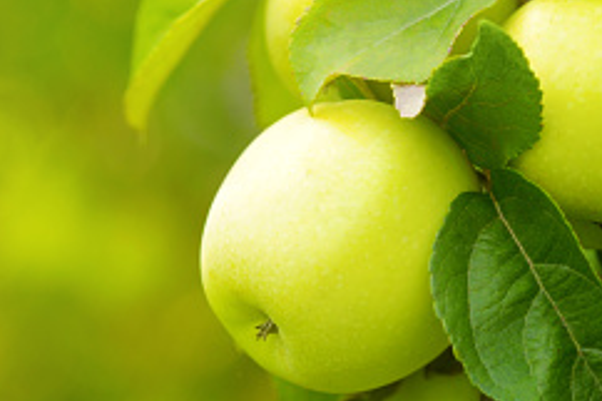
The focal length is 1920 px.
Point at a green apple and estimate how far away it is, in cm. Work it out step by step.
Pixel: (334, 245)
Edge pixels: (297, 384), (374, 103)
Size in pixels = sqrt((374 - 297)^2 + (384 - 103)^2) = 291 px
Actual size ≈ 7.3 cm
Distance from the camera = focal length * actual size / size in pixels = 1920 * 7.3 / 291 = 48.2 cm
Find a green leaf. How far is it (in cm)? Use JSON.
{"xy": [538, 320], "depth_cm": 46.8}
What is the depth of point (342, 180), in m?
0.480
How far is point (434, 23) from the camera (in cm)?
48.6
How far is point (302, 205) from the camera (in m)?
0.480
